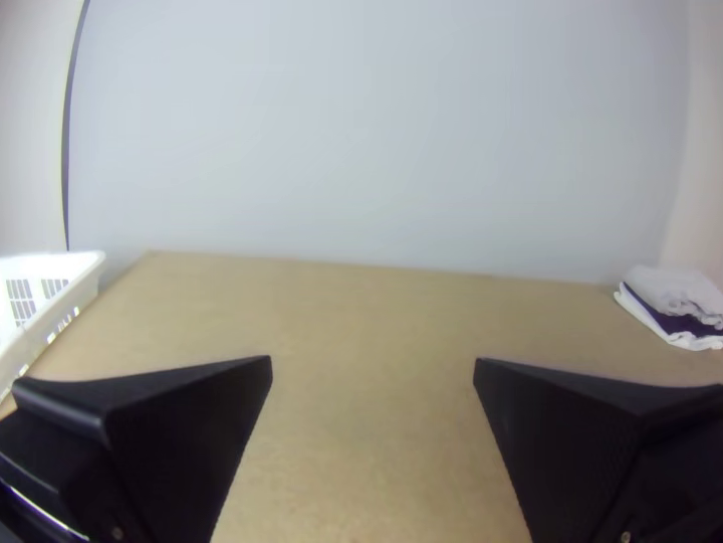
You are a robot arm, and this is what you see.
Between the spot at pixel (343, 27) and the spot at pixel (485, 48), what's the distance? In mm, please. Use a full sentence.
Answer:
The actual distance between the spot at pixel (343, 27) and the spot at pixel (485, 48) is close to 306 millimetres.
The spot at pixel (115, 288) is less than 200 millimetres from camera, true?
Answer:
Nope
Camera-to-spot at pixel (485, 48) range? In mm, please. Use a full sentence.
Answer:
Seen from the camera, the spot at pixel (485, 48) lies at a depth of 607 millimetres.
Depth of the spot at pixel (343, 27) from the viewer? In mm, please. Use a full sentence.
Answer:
The depth at the spot at pixel (343, 27) is 577 millimetres.
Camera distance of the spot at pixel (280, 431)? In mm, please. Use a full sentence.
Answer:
The camera is separated from the spot at pixel (280, 431) by 223 millimetres.
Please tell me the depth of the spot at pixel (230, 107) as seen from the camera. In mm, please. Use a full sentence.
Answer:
The depth at the spot at pixel (230, 107) is 625 millimetres.
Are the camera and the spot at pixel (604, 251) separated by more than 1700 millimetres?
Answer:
Nope
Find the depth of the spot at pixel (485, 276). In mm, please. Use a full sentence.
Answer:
Seen from the camera, the spot at pixel (485, 276) lies at a depth of 586 millimetres.
